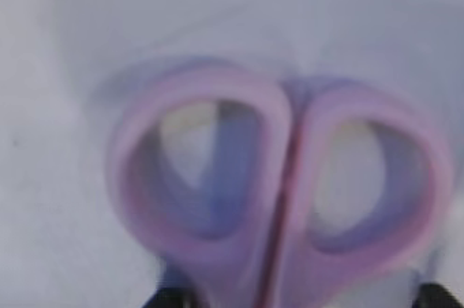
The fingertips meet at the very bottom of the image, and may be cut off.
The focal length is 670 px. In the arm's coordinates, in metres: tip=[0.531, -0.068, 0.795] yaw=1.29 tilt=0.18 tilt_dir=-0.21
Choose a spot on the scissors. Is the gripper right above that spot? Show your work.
Scissors: pixel (277, 206)
Where the gripper would land: (294, 305)
Offset right in the picture ≈ -0.003 m
Offset up in the picture ≈ 0.024 m
Picture right, in the arm's axes = (cos(yaw), sin(yaw)) = (cos(1.29), sin(1.29)) = (0.277, 0.961)
Picture up, in the arm's axes = (-sin(yaw), cos(yaw)) = (-0.961, 0.277)
Move = offset right · picture right + offset up · picture up = -0.003 · (0.277, 0.961) + 0.024 · (-0.961, 0.277) = (-0.024, 0.004) m
Goal = tip + move = (0.531, -0.068) + (-0.024, 0.004) = (0.507, -0.064) m
Distance to move = √((-0.024)² + 0.004²) = 0.024 m
Lined up (within 0.02 m)? 0.024 ≥ 0.02, so no
